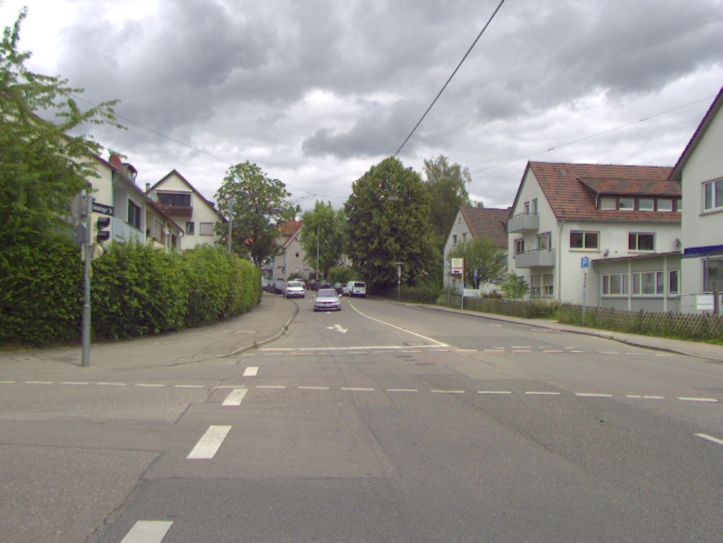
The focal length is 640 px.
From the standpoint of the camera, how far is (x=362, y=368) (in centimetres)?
1218

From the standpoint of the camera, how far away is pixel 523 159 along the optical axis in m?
50.2

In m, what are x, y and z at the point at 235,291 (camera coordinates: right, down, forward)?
(-5.86, 0.88, 29.06)

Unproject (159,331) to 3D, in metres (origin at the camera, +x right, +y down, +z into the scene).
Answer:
(-6.40, 1.81, 19.54)

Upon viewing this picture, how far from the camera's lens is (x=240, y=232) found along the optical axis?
208 feet

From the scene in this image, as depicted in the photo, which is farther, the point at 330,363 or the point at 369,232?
the point at 369,232

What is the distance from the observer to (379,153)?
7592cm

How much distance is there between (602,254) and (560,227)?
3.16 meters

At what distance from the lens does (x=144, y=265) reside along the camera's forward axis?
60.0 feet

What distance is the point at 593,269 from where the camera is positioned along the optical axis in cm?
4575

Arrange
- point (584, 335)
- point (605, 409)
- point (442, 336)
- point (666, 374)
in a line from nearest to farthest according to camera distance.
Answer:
point (605, 409) < point (666, 374) < point (442, 336) < point (584, 335)

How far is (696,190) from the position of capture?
2924 cm

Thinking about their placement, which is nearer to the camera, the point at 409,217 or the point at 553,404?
the point at 553,404

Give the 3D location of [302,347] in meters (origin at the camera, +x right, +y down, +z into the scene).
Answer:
(-1.55, 1.89, 16.38)

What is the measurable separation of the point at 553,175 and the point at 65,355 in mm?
40982

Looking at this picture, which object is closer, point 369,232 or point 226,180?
point 226,180

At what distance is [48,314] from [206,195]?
165ft

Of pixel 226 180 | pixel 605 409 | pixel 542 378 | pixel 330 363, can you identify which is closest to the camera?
pixel 605 409

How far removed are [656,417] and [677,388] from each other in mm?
2586

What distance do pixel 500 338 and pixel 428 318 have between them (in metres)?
7.60

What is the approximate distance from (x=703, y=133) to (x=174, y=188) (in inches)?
1924

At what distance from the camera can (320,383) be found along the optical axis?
10309 mm

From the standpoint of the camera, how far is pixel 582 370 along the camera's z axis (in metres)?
11.9
